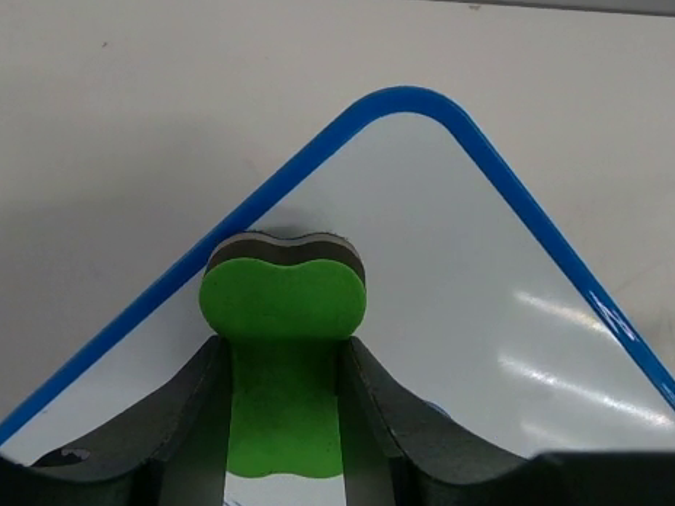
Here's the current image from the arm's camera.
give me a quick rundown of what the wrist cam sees A dark gripper is holding a green eraser over a whiteboard with a blue rounded border. The board rests on a pale surface, and there are bright light reflections on its right side.
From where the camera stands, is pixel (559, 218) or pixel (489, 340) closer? It's pixel (489, 340).
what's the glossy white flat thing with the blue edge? a whiteboard
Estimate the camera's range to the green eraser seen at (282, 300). About 13.3 centimetres from the camera.
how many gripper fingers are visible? two
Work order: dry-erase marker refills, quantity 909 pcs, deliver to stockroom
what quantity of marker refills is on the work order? 909 pcs
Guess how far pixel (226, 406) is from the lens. Somewhere near 10.7 centimetres.
